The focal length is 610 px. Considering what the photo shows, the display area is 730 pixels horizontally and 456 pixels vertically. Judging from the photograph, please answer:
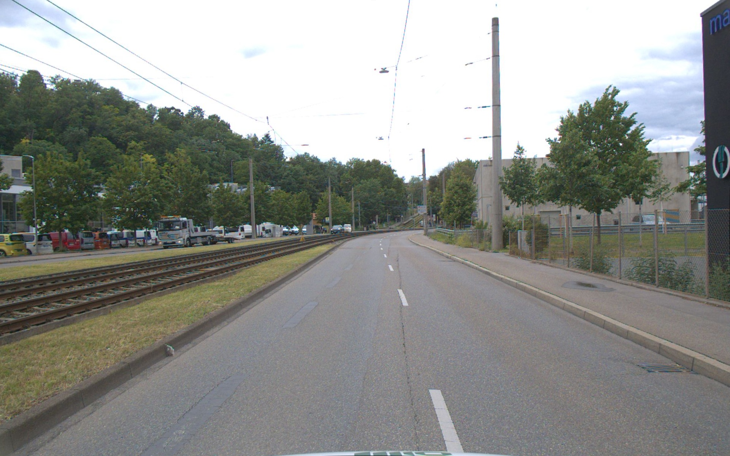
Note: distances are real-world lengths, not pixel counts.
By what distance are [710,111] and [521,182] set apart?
14.4m

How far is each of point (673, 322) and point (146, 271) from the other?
1804 cm

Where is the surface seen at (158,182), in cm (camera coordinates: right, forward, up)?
(-2049, 5926, 379)

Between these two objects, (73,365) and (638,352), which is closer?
(73,365)

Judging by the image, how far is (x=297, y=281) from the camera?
16.8 m

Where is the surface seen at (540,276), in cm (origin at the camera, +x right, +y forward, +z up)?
(464, 1686, -137)

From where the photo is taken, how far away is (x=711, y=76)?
1805cm

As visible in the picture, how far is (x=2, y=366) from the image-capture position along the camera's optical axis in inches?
252

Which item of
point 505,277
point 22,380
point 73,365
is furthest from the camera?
point 505,277

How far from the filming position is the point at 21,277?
18774 millimetres

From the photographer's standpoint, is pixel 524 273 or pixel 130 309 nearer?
pixel 130 309

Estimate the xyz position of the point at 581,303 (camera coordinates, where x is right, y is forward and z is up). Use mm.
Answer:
(3867, 11269, -1393)

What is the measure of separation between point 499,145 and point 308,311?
2536 centimetres

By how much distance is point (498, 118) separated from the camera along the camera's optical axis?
34.3m

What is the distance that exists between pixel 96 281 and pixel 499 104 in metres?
23.6

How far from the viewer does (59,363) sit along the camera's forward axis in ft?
21.3

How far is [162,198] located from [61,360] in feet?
181

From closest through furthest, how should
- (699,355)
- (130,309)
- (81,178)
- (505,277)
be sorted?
(699,355) → (130,309) → (505,277) → (81,178)

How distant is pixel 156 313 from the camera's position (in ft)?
33.3

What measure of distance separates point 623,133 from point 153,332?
108 ft

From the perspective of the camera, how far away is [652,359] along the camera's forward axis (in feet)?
24.1

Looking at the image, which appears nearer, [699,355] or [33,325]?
[699,355]

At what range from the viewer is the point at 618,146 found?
35769 millimetres
